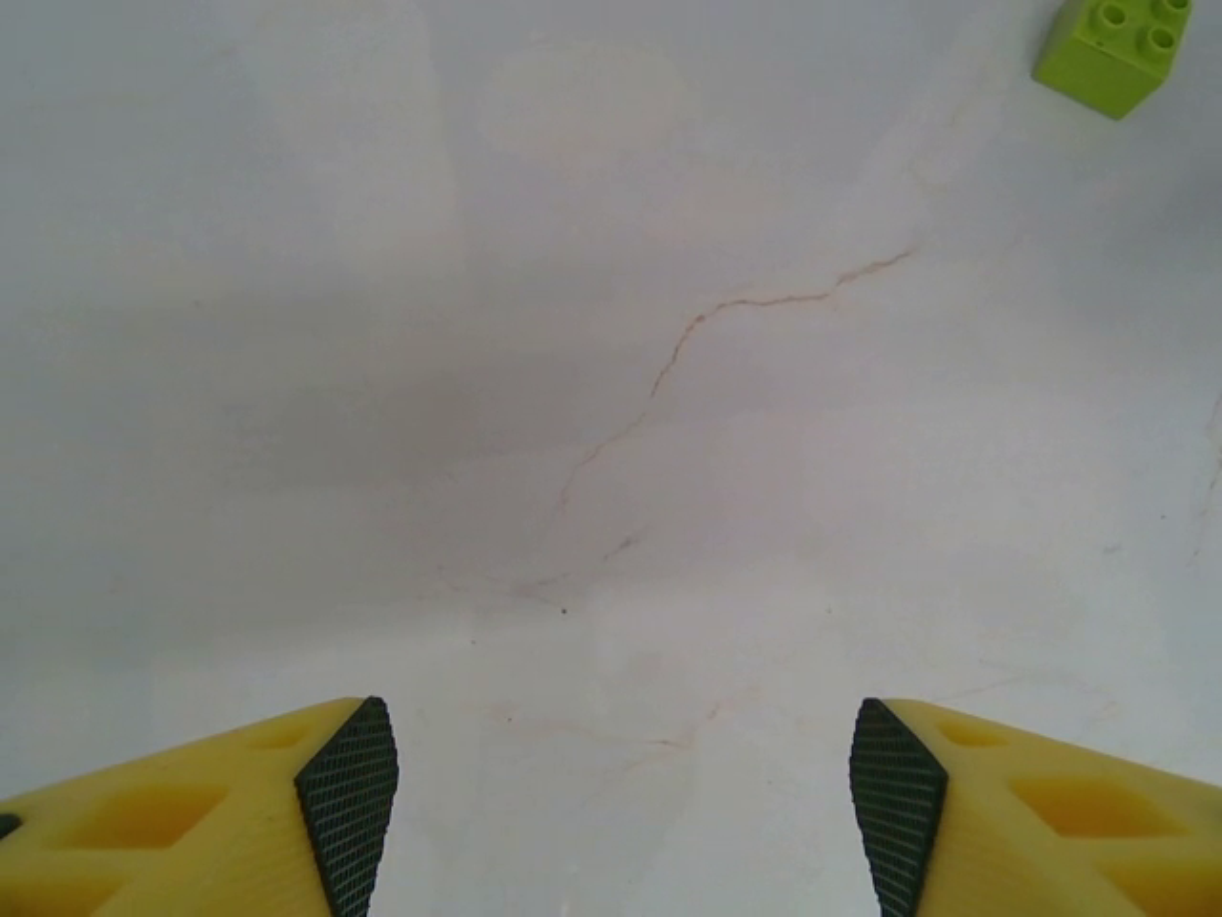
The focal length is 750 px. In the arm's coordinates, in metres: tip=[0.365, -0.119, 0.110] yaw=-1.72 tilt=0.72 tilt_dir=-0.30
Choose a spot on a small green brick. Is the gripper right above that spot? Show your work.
Small green brick: pixel (1110, 48)
Going straight down, the gripper lands at: (576, 698)
Offset right in the image ≈ 0.157 m
Offset up in the image ≈ 0.182 m
Image right, in the arm's axes = (cos(yaw), sin(yaw)) = (cos(-1.72), sin(-1.72)) = (-0.149, -0.989)
Image up, in the arm's axes = (-sin(yaw), cos(yaw)) = (0.989, -0.149)
Move = offset right × image right + offset up × image up = 0.157 × (-0.149, -0.989) + 0.182 × (0.989, -0.149) = (0.157, -0.182) m
Goal = tip + move = (0.365, -0.119) + (0.157, -0.182) = (0.522, -0.301) m
Distance to move = √(0.157² + (-0.182)²) = 0.240 m
Lined up (within 0.02 m)? 0.240 ≥ 0.02, so no
